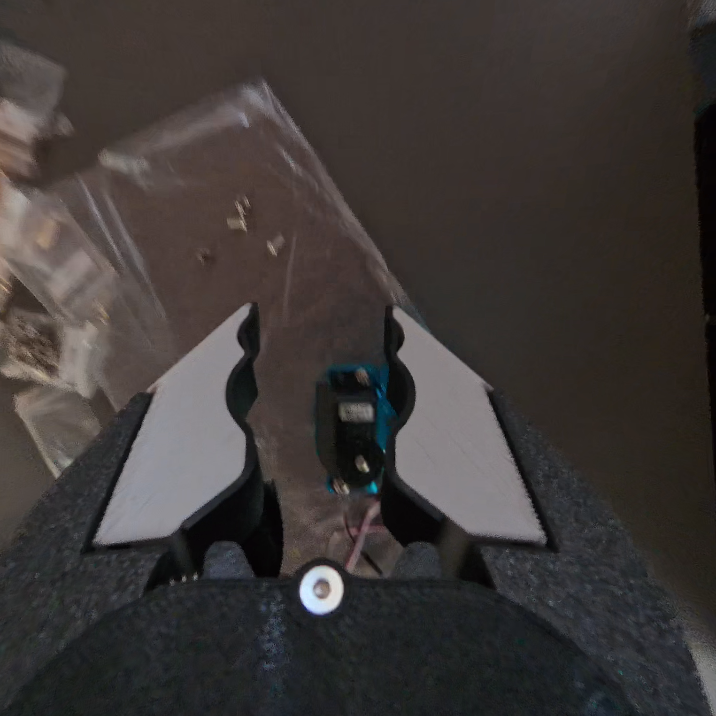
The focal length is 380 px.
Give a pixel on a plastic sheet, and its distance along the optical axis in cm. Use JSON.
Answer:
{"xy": [218, 196], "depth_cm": 19.7}

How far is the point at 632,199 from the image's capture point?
0.206 metres

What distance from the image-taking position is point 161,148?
193 mm

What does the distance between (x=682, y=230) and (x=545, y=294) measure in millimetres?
75

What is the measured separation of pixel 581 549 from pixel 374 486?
11.0 centimetres

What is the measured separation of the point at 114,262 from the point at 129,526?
0.188 m

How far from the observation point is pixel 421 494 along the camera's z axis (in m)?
0.071

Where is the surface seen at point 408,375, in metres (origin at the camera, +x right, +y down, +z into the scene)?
(0.012, 0.004, 0.101)

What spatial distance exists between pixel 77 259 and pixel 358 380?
0.557 ft

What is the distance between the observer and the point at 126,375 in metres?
0.207

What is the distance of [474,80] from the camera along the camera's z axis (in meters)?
0.196

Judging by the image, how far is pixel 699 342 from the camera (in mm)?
216

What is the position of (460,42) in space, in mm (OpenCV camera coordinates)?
(51, -162, 193)

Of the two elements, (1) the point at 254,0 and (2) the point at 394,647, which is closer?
(2) the point at 394,647

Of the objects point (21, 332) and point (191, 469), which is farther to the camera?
point (21, 332)

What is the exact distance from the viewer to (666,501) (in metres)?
0.226

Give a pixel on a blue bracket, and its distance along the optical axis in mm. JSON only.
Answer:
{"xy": [351, 426], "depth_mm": 165}

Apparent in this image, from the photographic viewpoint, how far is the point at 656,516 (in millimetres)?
227
